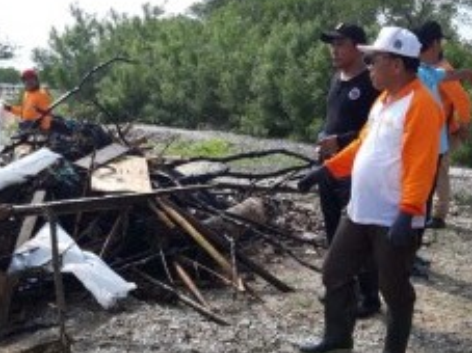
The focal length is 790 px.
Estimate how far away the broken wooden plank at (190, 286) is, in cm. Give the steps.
Opposite edges: (173, 261), (207, 306)
Real size ≈ 40.8 cm
Apparent size = √((207 − 173)² + (306 − 261)²) = 56 px
Depth = focal length × real size / apparent size = 790 × 40.8 / 56 = 575.6 cm
